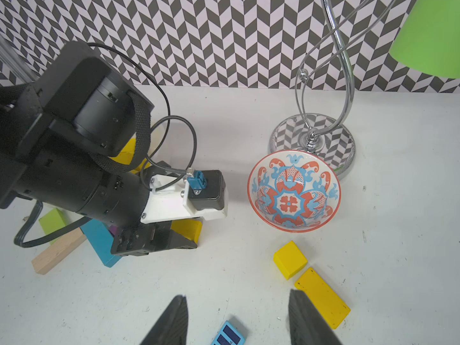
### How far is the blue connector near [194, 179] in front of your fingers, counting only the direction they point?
12.7 cm ahead.

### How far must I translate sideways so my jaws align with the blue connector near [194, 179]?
Looks like 3.3 cm to the left.

